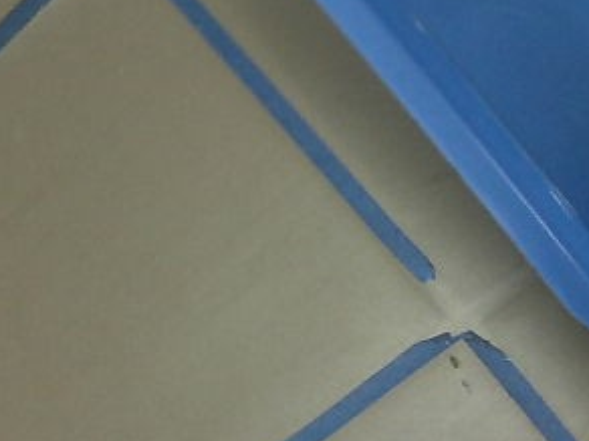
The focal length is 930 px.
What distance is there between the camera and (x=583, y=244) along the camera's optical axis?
15.81 inches

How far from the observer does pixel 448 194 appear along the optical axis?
42.3 centimetres

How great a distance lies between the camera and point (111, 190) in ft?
1.498

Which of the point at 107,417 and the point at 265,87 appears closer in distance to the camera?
the point at 265,87

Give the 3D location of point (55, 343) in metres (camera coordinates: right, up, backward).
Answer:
(-0.122, -0.062, -0.478)

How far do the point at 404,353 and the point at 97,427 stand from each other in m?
0.162

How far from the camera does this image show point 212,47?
43.3 cm

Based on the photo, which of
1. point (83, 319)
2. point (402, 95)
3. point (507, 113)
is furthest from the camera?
point (83, 319)

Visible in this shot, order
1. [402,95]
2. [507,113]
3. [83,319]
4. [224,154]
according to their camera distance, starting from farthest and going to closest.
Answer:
1. [83,319]
2. [224,154]
3. [507,113]
4. [402,95]

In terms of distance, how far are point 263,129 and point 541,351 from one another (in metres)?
0.160

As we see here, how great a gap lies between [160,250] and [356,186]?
4.02 inches

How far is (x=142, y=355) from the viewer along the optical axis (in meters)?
0.469

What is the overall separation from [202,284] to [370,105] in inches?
4.70

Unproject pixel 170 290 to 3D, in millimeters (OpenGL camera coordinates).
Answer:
(-61, -34, -460)

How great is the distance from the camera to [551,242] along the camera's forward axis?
37.1 centimetres

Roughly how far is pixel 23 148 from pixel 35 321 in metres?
0.089

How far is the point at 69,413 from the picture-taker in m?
0.484

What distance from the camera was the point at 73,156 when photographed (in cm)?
45.8

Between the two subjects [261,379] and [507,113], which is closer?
[507,113]

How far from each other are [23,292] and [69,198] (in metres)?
0.057

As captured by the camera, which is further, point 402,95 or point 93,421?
point 93,421

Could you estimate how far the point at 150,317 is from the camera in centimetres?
46.5

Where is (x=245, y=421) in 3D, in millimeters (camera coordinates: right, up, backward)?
(-24, -98, -463)
